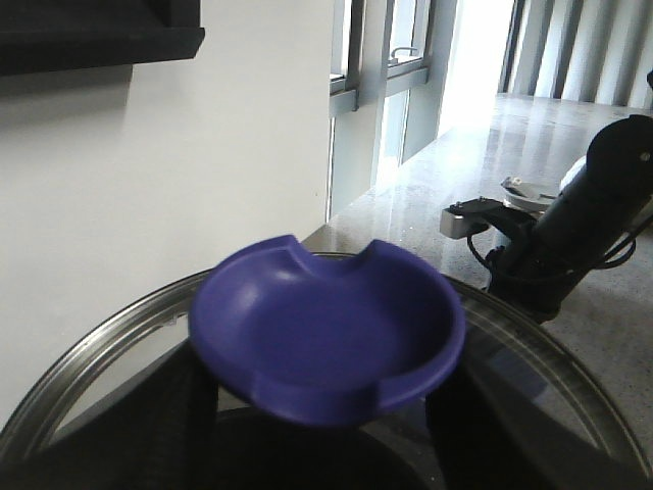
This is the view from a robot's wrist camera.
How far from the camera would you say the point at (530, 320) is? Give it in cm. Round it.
I'd say 17 cm.

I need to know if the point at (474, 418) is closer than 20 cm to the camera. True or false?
true

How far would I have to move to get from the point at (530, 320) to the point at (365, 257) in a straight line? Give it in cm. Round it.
My estimate is 8 cm.

